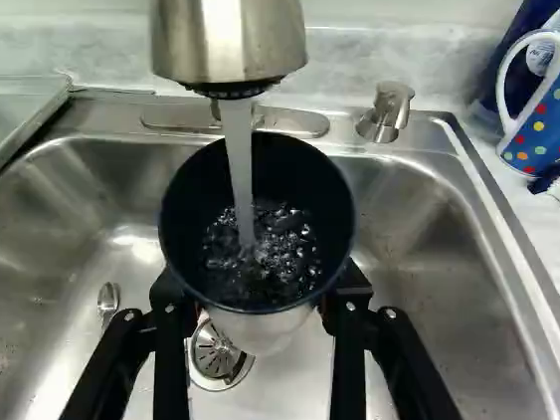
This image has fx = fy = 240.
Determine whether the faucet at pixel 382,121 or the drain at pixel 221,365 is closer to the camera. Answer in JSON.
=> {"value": "faucet"}
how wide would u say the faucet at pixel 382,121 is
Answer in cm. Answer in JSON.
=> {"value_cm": 4.3}
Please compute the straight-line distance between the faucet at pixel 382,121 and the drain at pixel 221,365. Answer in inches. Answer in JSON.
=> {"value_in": 16.0}
